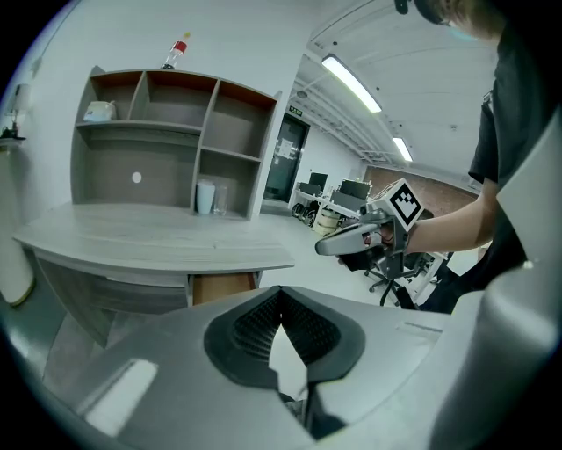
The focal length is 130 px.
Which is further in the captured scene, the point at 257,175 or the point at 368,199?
the point at 368,199

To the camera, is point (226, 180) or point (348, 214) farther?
point (348, 214)

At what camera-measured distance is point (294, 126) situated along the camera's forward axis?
3.243m

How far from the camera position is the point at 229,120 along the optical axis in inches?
19.99

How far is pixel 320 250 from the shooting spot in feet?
0.662

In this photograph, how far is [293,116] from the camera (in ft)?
9.933

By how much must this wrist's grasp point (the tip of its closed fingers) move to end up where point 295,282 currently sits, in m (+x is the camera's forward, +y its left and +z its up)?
(1.210, -0.145, -0.582)

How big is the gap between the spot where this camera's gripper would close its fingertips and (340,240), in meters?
0.114

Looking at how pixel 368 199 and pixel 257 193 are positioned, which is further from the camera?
pixel 368 199

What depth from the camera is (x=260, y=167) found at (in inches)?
21.64

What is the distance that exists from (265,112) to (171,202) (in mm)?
635

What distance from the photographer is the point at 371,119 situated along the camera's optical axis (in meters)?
2.258

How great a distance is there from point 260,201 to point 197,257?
0.522m

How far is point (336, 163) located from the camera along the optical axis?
4.178 m

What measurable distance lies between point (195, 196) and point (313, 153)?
401.0cm

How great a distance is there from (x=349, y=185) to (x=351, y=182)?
7.8 centimetres

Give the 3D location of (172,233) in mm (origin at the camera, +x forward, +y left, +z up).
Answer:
(341, 333, -34)

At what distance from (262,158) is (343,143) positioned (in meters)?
4.805

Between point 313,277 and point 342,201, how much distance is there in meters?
1.653

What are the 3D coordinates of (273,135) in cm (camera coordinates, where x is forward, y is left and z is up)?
(63.4, 3.9, 46.1)

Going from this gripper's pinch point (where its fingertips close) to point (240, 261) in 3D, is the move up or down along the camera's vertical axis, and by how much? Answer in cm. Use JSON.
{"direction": "down", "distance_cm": 4.9}

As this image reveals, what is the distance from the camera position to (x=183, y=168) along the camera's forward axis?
50.2 centimetres

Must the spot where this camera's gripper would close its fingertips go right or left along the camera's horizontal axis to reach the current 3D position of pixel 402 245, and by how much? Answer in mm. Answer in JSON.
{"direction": "right", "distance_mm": 178}

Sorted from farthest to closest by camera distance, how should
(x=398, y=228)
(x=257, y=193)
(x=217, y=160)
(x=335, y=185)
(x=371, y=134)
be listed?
(x=335, y=185) > (x=371, y=134) > (x=257, y=193) > (x=217, y=160) > (x=398, y=228)

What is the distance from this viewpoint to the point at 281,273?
1.403 meters

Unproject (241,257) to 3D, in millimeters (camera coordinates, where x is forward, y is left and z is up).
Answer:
(348, 106, -95)

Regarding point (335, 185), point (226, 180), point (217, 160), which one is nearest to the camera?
point (217, 160)
